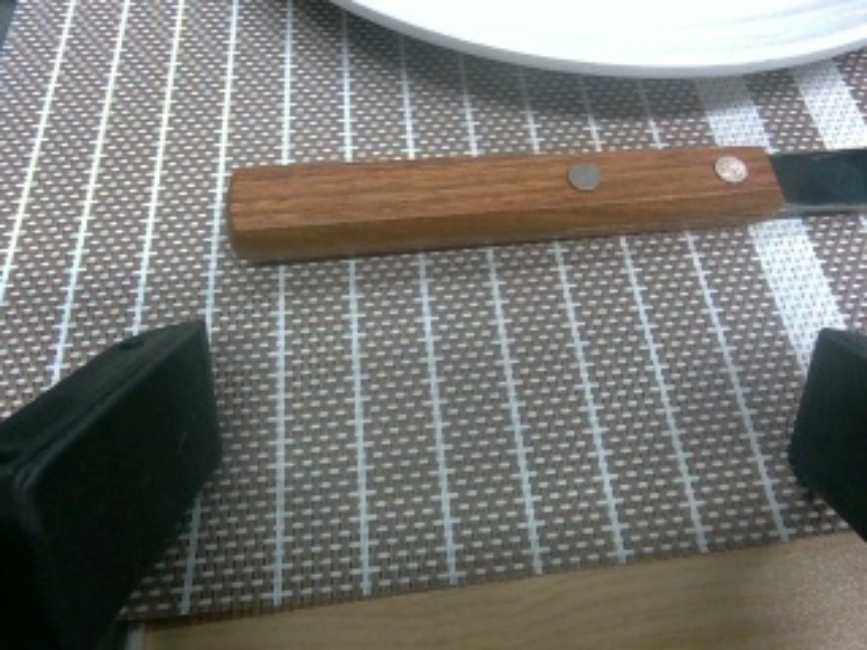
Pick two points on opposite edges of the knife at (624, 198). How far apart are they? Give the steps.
Physical size ≈ 1.4 cm
Edges: (622, 152), (627, 231)
Apparent size = sqrt((627 - 622)^2 + (231 - 152)^2) = 79 px
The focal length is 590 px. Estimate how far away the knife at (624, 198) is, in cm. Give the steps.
Depth = focal length * physical size / apparent size = 590 * 1.4 / 79 = 10.5 cm
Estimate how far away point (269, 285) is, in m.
0.105
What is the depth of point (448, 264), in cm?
10.7
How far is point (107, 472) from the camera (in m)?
0.061
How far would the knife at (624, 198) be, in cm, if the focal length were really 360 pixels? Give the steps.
Depth = focal length * physical size / apparent size = 360 * 1.4 / 79 = 6.4 cm
